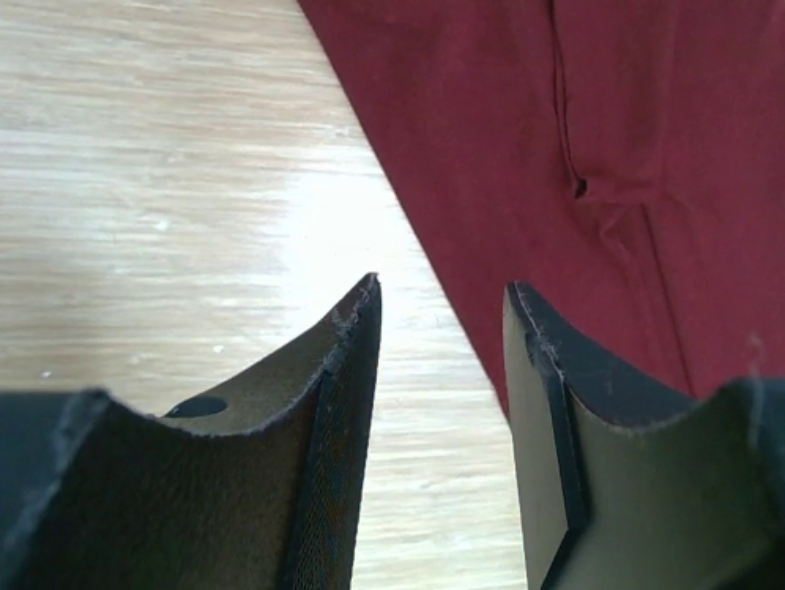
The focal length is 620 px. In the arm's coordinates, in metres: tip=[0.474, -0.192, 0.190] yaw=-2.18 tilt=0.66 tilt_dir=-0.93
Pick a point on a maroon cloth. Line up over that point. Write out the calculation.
Maroon cloth: pixel (547, 13)
Going straight down, the gripper lands at: (367, 164)
Error right in the picture ~ 0.091 m
Error up in the picture ~ 0.074 m
Picture right, in the arm's axes = (cos(yaw), sin(yaw)) = (cos(-2.18), sin(-2.18)) = (-0.572, -0.820)
Picture up, in the arm's axes = (-sin(yaw), cos(yaw)) = (0.820, -0.572)
Move = error right * picture right + error up * picture up = 0.091 * (-0.572, -0.820) + 0.074 * (0.820, -0.572) = (0.009, -0.117) m
Target = tip + move = (0.474, -0.192) + (0.009, -0.117) = (0.483, -0.309) m
Length of the move = sqrt(0.009**2 + (-0.117)**2) = 0.117 m
Lined up before moving (within 0.02 m)? 0.117 >= 0.02, so no
